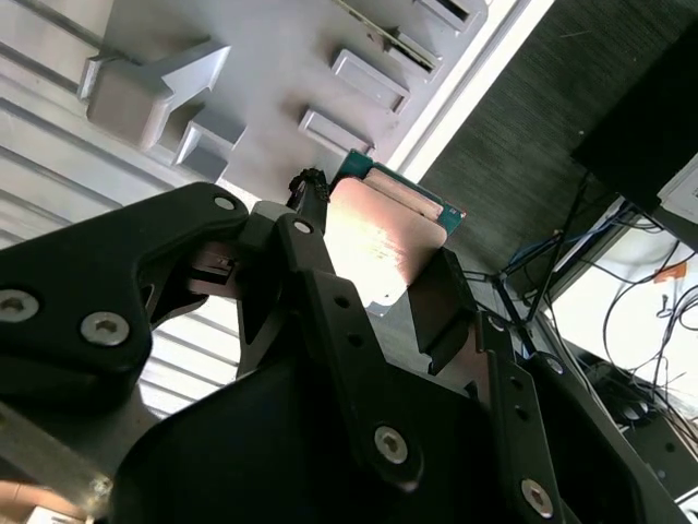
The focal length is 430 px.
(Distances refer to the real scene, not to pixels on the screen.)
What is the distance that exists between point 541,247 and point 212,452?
1291 millimetres

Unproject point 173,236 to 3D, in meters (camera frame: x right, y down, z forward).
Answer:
(-0.036, -0.005, 0.088)

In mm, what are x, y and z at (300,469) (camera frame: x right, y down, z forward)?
(-7, 30, 62)

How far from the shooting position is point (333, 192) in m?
0.14

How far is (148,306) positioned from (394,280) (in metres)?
0.09

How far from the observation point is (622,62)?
41.54 inches

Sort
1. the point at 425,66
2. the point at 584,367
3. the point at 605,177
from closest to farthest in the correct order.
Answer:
the point at 425,66 < the point at 605,177 < the point at 584,367

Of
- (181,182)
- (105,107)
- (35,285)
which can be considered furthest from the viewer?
(181,182)

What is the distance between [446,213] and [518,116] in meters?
1.12

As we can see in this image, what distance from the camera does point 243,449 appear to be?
6.1 centimetres

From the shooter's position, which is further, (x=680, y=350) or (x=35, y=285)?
(x=680, y=350)

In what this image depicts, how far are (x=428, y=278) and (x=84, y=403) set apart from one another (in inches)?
4.56

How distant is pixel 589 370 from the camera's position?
1.60m

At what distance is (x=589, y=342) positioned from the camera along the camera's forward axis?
141.4cm

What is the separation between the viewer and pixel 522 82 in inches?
42.66

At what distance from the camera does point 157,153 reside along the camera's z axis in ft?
1.13

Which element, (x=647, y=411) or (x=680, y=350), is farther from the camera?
(x=647, y=411)

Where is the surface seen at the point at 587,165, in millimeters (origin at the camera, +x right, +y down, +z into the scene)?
(618, -240, 1105)

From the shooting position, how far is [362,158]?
0.14 m

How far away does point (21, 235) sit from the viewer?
38.2 centimetres

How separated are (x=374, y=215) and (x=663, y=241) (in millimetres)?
1372

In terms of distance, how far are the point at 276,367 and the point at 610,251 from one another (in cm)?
137.1

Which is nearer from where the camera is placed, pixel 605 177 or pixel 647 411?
pixel 605 177
